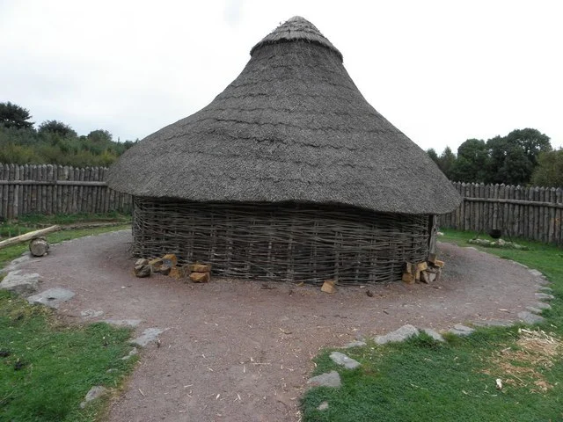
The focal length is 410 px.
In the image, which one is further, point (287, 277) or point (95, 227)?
point (95, 227)

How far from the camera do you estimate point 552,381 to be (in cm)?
397

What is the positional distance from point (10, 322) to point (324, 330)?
12.1ft

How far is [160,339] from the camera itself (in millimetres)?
4355

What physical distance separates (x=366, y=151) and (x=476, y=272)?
3553mm

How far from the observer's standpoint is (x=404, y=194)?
6.52 metres

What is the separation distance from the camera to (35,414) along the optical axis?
3.14 meters

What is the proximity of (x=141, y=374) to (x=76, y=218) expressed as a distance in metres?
10.9

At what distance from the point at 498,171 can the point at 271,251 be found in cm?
3328

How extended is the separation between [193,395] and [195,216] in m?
3.64

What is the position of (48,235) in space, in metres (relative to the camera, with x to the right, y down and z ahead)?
(-6.16, 0.64, 10.85)

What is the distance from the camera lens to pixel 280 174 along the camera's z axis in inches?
243

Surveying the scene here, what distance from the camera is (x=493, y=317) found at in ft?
18.2

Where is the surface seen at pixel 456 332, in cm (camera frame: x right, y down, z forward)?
(208, 145, 488)

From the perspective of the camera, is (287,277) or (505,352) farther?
(287,277)

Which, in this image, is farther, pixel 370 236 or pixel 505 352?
pixel 370 236

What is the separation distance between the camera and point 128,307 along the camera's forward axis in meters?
5.30

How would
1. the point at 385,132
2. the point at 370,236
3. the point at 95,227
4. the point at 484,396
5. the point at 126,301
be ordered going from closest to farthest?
the point at 484,396
the point at 126,301
the point at 370,236
the point at 385,132
the point at 95,227

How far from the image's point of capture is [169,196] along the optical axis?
6387mm

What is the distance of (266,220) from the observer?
20.8 ft

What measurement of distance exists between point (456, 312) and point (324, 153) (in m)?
3.08

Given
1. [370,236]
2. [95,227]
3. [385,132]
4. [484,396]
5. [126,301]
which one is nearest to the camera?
[484,396]

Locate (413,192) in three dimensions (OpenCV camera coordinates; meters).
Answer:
(2.16, -0.31, 6.73)
